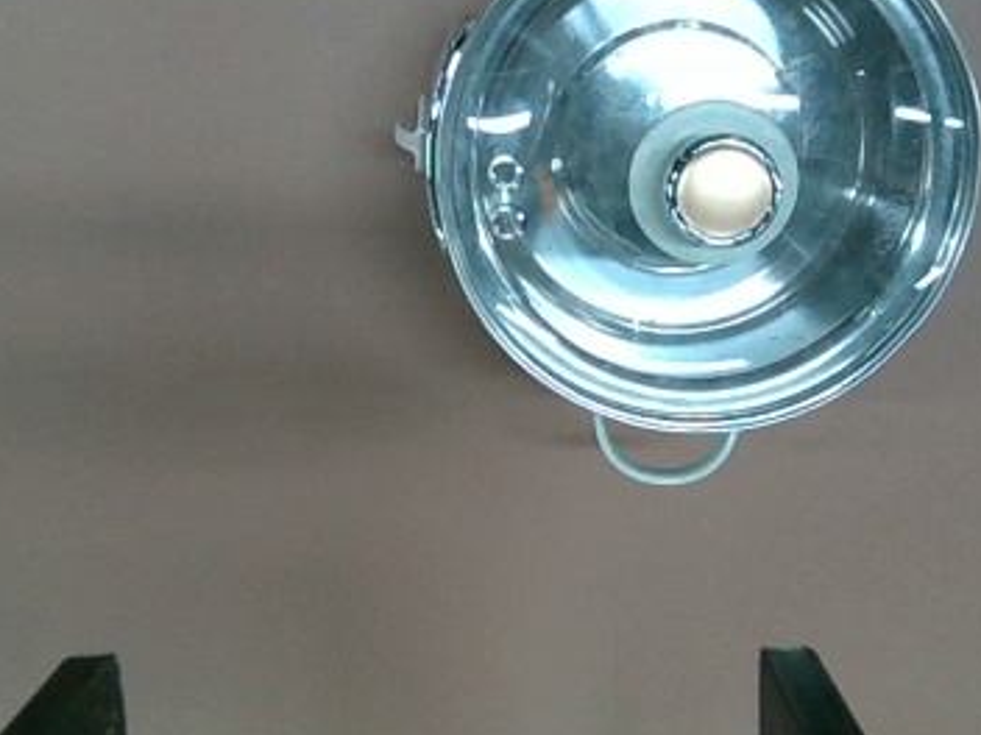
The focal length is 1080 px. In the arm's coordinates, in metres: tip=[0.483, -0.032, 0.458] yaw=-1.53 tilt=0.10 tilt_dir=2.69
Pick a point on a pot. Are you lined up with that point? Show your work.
Pot: pixel (695, 146)
Spot straight below the gripper: (518, 250)
Error right in the image ≈ 0.072 m
Error up in the image ≈ 0.056 m
Image right, in the arm's axes = (cos(yaw), sin(yaw)) = (cos(-1.53), sin(-1.53)) = (0.041, -0.999)
Image up, in the arm's axes = (-sin(yaw), cos(yaw)) = (0.999, 0.041)
Move = error right × image right + error up × image up = 0.072 × (0.041, -0.999) + 0.056 × (0.999, 0.041) = (0.059, -0.070) m
Goal = tip + move = (0.483, -0.032) + (0.059, -0.070) = (0.542, -0.102) m
Distance to move = √(0.059² + (-0.070)²) = 0.092 m
Lined up (within 0.02 m)? 0.092 ≥ 0.02, so no
